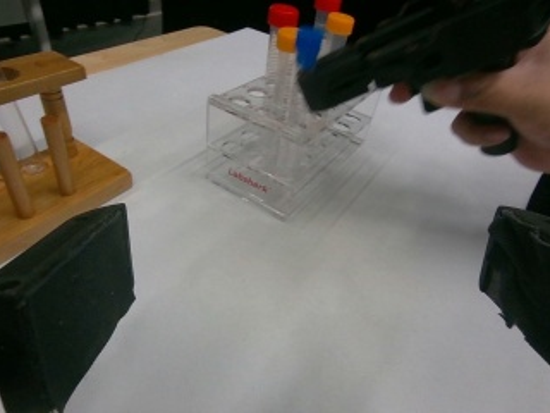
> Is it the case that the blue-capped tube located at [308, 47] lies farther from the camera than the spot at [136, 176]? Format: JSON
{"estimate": false}
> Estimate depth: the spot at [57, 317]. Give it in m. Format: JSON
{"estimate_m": 0.065}
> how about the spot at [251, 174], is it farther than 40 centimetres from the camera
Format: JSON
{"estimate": false}
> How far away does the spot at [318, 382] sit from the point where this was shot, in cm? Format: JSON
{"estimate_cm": 19.5}
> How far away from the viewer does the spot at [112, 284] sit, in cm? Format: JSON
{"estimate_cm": 8.1}
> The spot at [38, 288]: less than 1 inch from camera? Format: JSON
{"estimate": false}
